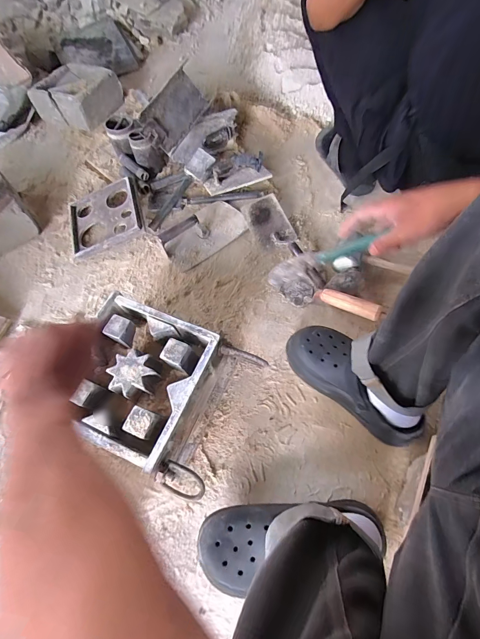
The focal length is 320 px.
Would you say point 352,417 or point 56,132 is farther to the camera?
point 56,132

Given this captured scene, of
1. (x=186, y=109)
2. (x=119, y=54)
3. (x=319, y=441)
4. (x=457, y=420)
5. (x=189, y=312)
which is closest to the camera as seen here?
(x=457, y=420)

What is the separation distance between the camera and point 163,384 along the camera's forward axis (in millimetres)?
579

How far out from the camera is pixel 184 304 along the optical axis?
738 millimetres

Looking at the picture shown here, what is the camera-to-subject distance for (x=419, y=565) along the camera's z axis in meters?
0.29

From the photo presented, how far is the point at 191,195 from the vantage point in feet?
2.90

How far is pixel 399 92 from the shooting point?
62.0 centimetres

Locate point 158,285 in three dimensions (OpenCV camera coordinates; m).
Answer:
(-0.190, -0.082, 0.757)

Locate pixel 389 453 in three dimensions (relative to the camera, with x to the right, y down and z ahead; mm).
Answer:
(266, 237, 562)

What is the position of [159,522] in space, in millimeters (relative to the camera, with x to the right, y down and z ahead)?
(-134, 342, 555)

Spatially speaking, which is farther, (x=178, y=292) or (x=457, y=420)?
(x=178, y=292)

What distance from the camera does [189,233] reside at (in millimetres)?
802

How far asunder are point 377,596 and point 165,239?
0.68 m

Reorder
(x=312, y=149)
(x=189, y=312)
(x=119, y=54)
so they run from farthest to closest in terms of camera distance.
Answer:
(x=119, y=54)
(x=312, y=149)
(x=189, y=312)

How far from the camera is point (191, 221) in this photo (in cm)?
74.4

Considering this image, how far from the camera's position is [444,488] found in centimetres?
35.6

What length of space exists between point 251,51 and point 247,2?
0.41 m

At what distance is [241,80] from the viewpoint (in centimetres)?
109.4

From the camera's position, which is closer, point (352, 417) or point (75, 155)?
point (352, 417)

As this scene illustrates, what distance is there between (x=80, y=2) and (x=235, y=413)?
1.73m

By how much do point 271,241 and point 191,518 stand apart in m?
0.60

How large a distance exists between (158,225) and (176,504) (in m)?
0.63

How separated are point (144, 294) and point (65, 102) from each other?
2.267 ft
